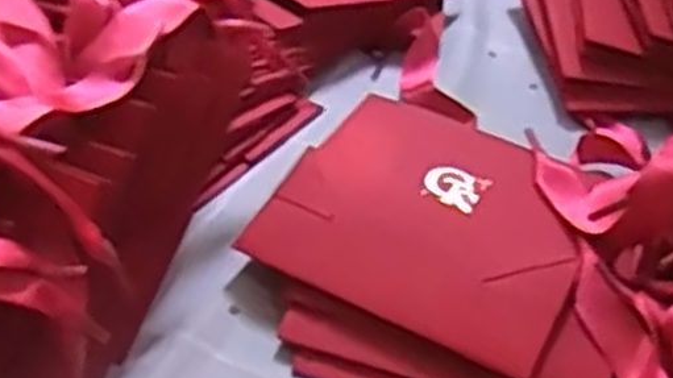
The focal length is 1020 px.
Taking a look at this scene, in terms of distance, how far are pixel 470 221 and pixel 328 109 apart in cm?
14.3

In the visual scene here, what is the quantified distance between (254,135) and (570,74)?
191 mm

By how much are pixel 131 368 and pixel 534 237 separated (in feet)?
0.621

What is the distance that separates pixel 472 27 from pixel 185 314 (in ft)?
1.040

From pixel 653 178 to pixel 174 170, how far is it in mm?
206

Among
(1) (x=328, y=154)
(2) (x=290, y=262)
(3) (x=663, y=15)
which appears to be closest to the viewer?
(2) (x=290, y=262)

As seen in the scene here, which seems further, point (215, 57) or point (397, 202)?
point (397, 202)

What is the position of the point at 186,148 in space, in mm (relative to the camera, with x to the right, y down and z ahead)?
(-61, -17, 414)

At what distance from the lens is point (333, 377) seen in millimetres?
428

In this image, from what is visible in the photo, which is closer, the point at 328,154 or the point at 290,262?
the point at 290,262

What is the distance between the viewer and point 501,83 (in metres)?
0.625

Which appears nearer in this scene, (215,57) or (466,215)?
(215,57)

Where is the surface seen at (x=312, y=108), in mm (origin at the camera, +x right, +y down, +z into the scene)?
(-13, -45, 575)

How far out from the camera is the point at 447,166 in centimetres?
50.8

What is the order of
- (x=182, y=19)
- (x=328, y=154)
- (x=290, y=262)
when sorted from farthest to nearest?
(x=328, y=154) → (x=290, y=262) → (x=182, y=19)

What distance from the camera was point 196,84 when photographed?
0.401m

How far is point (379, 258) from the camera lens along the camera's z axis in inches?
17.95

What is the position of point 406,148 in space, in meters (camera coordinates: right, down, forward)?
(0.035, -0.021, 0.516)

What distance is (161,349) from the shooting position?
42.7 centimetres

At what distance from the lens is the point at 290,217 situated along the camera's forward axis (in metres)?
0.463

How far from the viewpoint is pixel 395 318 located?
0.440 metres

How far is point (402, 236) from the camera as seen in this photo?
1.532 feet

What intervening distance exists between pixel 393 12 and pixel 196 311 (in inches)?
10.21
